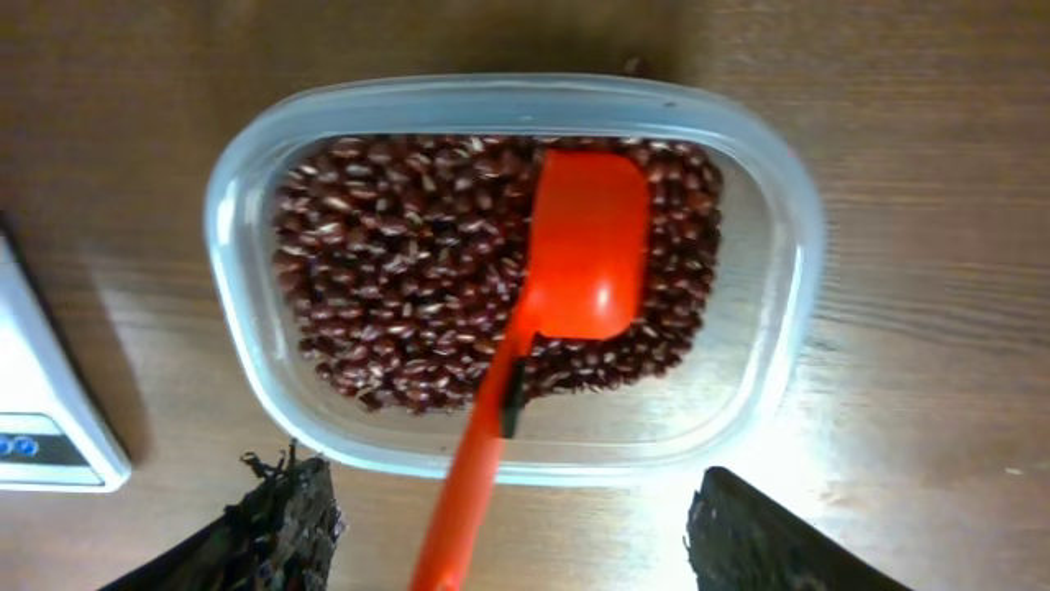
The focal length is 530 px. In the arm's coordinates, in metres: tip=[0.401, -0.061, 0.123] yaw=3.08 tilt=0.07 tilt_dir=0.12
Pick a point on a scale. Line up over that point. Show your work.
Scale: at (40, 429)
Going straight down, the gripper lands at: (535, 330)
Offset right in the picture ≈ -0.243 m
Offset up in the picture ≈ -0.098 m
Picture right, in the arm's axes = (cos(yaw), sin(yaw)) = (cos(3.08), sin(3.08)) = (-0.998, 0.062)
Picture up, in the arm's axes = (-sin(yaw), cos(yaw)) = (-0.062, -0.998)
Move = offset right · picture right + offset up · picture up = -0.243 · (-0.998, 0.062) + (-0.098) · (-0.062, -0.998) = (0.249, 0.083) m
New position = tip + move = (0.401, -0.061) + (0.249, 0.083) = (0.650, 0.022) m
Distance to move = √(0.249² + 0.083²) = 0.262 m
Lined up before the move (within 0.02 m)? 0.262 ≥ 0.02, so no
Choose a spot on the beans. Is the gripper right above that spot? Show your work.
Beans: at (394, 261)
Going straight down, the gripper lands at: (535, 330)
Offset right in the picture ≈ -0.042 m
Offset up in the picture ≈ 0.013 m
Picture right, in the arm's axes = (cos(yaw), sin(yaw)) = (cos(3.08), sin(3.08)) = (-0.998, 0.062)
Picture up, in the arm's axes = (-sin(yaw), cos(yaw)) = (-0.062, -0.998)
Move = offset right · picture right + offset up · picture up = -0.042 · (-0.998, 0.062) + 0.013 · (-0.062, -0.998) = (0.041, -0.016) m
New position = tip + move = (0.401, -0.061) + (0.041, -0.016) = (0.442, -0.077) m
Distance to move = √(0.041² + (-0.016)²) = 0.044 m
Lined up (within 0.02 m)? 0.044 ≥ 0.02, so no
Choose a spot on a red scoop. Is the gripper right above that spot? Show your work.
Red scoop: at (584, 247)
Going straight down, the gripper lands at: (535, 330)
Offset right in the picture ≈ 0.013 m
Offset up in the picture ≈ 0.023 m
Picture right, in the arm's axes = (cos(yaw), sin(yaw)) = (cos(3.08), sin(3.08)) = (-0.998, 0.062)
Picture up, in the arm's axes = (-sin(yaw), cos(yaw)) = (-0.062, -0.998)
Move = offset right · picture right + offset up · picture up = 0.013 · (-0.998, 0.062) + 0.023 · (-0.062, -0.998) = (-0.014, -0.022) m
New position = tip + move = (0.401, -0.061) + (-0.014, -0.022) = (0.387, -0.083) m
Distance to move = √((-0.014)² + (-0.022)²) = 0.026 m
Lined up (within 0.02 m)? 0.026 ≥ 0.02, so no
